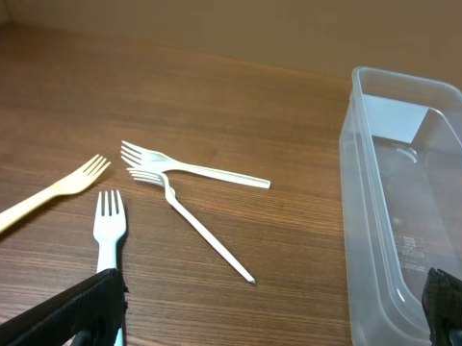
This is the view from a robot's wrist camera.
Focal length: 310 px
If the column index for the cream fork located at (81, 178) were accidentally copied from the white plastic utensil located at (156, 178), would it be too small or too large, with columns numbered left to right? Too large
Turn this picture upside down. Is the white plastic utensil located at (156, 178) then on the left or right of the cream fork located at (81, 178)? Left
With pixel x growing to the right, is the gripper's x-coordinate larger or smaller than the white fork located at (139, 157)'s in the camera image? Larger
